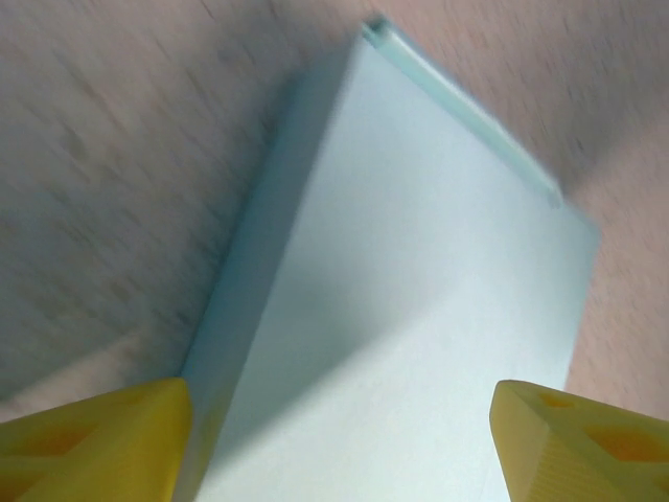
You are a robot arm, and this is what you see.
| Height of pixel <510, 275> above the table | 4.1 cm. |
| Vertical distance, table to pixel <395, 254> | 4.0 cm. |
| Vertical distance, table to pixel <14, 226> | 0.0 cm. |
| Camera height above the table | 12.4 cm. |
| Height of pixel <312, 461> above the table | 4.1 cm. |
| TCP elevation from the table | 4.9 cm. |
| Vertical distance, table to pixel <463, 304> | 4.1 cm. |
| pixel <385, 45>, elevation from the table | 4.1 cm. |
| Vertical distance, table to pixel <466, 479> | 4.3 cm. |
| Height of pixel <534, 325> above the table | 4.2 cm. |
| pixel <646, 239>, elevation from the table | 0.0 cm. |
